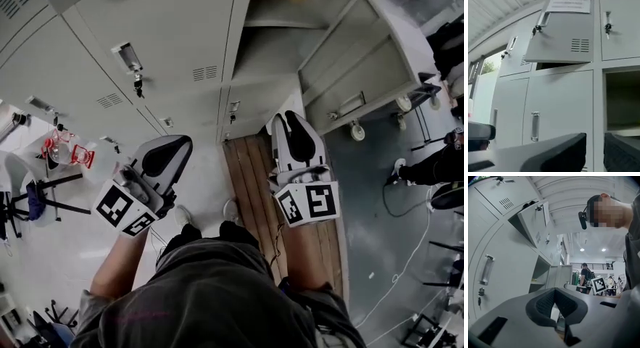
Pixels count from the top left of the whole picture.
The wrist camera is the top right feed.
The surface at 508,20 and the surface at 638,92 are 89.9in apart.
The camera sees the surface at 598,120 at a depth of 11.5in.
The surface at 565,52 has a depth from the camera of 15.2in.
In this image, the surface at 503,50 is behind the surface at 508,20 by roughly 26.5in.
